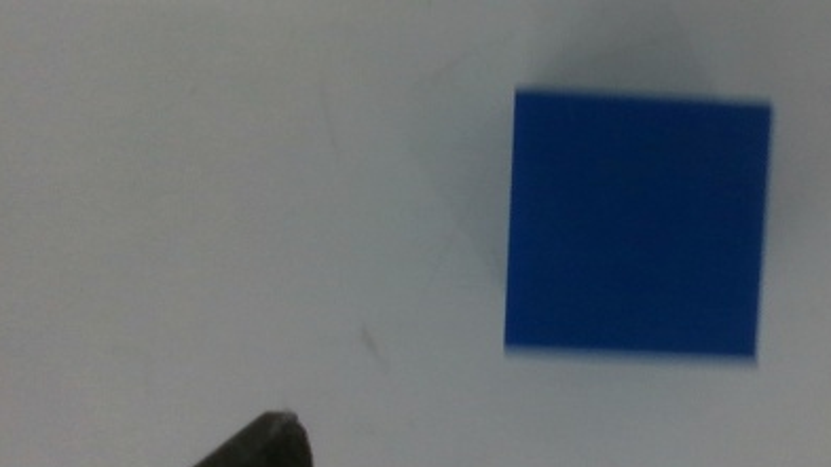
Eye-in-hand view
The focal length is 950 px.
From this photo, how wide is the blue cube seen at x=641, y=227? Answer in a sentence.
For the blue cube seen at x=641, y=227, the width is 5.0cm.
